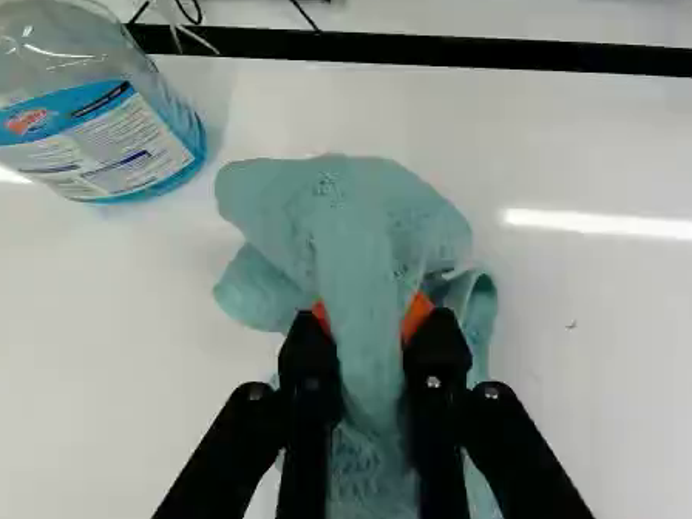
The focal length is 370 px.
The surface at x=142, y=207 sits deeper in the scene than the spray bottle at x=116, y=144, by 0.070 meters.
The picture puts the surface at x=382, y=16 at a depth of 0.312 meters.
Of the green towel at x=351, y=212 and the surface at x=176, y=207, the more distant from the viewpoint is the surface at x=176, y=207.
Comparing how far the surface at x=107, y=453 and the surface at x=352, y=280 are from the camera, the nearer is the surface at x=352, y=280.
Measured from the camera, the surface at x=360, y=73 is 0.308 meters away.
The distance between the lens and the surface at x=213, y=362 is 0.272 meters.
As the crow flies, the spray bottle at x=116, y=144 to the green towel at x=351, y=212 is 0.182 meters.
